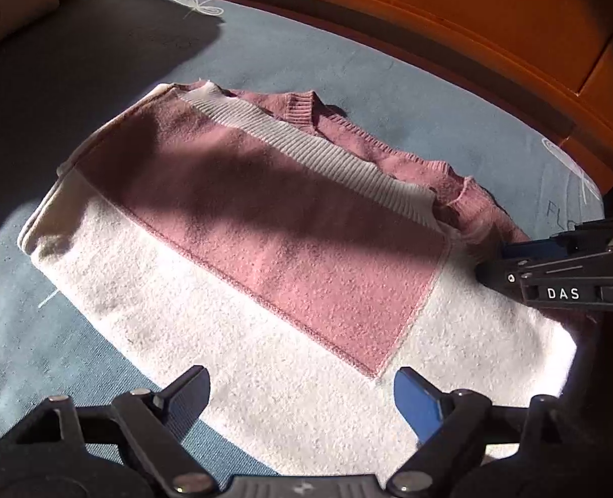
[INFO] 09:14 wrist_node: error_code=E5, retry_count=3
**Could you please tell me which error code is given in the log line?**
Error code E5

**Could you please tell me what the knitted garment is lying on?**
The knitted garment is lying on a blue-grey fabric surface.

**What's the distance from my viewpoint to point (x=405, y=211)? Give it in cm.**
30.7

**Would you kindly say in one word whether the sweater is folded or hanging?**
Folded

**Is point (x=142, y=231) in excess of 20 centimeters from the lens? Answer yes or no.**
Yes

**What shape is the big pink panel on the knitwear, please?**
The big pink panel is roughly rectangular.

